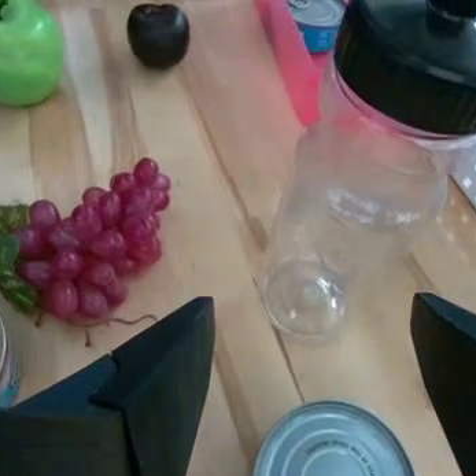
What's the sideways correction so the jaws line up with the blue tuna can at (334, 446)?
right by 1.7 cm
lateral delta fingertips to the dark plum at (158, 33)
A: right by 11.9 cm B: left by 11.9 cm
B
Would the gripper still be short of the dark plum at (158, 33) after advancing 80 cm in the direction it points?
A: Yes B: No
B
